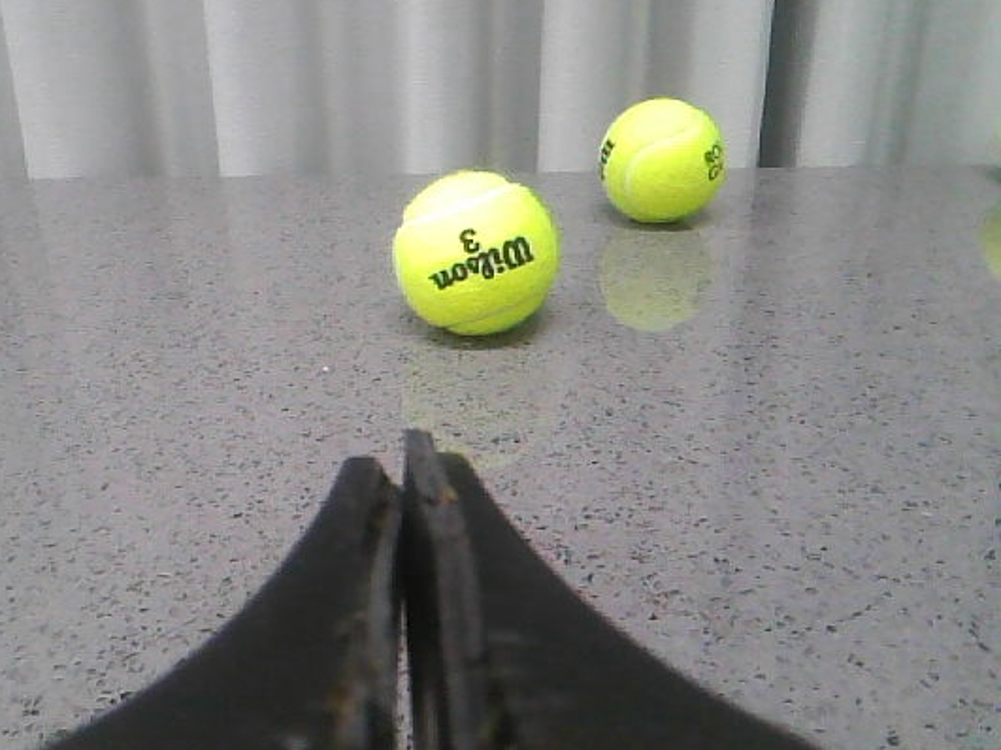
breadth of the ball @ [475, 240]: 7 cm
